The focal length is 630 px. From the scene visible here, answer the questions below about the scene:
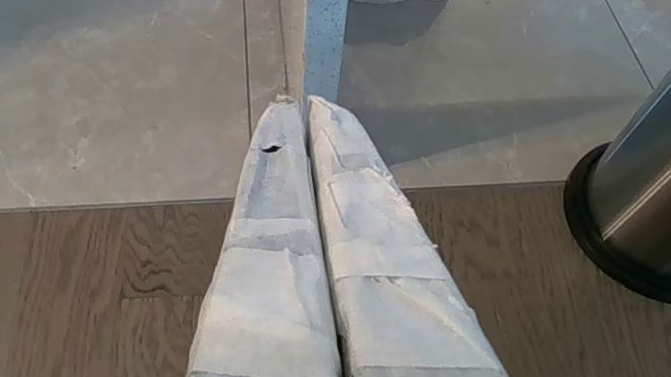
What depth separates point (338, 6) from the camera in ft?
1.918

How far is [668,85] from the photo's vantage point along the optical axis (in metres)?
0.686

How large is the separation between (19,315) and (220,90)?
434 mm

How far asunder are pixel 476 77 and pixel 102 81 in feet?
1.928

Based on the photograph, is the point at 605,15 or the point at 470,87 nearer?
the point at 470,87

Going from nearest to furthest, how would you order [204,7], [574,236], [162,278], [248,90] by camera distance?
[162,278]
[574,236]
[248,90]
[204,7]

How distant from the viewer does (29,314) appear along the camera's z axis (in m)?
0.722

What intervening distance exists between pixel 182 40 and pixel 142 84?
0.375 feet

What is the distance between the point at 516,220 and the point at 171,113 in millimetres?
511

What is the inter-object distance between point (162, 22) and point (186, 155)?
0.289m

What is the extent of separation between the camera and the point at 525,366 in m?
0.764

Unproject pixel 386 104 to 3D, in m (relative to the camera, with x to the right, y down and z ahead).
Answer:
(0.072, -0.128, 0.952)

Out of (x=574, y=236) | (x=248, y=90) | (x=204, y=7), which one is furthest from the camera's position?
(x=204, y=7)

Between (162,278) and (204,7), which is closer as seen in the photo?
(162,278)

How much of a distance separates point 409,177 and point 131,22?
0.537 metres

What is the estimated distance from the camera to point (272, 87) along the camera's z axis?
958 mm

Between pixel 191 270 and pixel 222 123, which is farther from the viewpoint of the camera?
pixel 222 123

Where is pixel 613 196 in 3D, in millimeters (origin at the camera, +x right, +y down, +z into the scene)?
(325, 7, 791)

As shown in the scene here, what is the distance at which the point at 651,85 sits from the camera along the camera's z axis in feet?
3.308

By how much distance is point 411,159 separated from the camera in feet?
2.960

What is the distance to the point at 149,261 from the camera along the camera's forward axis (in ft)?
2.558

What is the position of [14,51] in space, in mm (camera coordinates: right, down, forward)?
(-530, -226, 952)

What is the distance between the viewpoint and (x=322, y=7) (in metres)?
0.586
